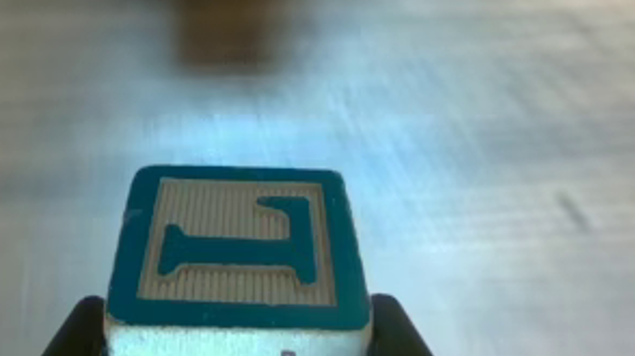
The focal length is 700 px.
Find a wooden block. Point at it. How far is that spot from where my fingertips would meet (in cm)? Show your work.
Where the fingertips would meet: at (217, 338), depth ≈ 9.5 cm
Wooden block: at (238, 305), depth ≈ 8.0 cm
Ahead = object depth - fingertip depth = 8.0 - 9.5 = -1.5 cm
Right of the fingertips ≈ 0.3 cm
Down from the fingertips ≈ -0.9 cm
Straight-line distance = √(ahead² + right² + down²) = √((-1.5)² + 0.3² + (-0.9)²) = 1.8 cm
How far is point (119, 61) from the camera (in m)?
0.131
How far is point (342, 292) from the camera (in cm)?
8.2
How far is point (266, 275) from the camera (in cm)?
8.4
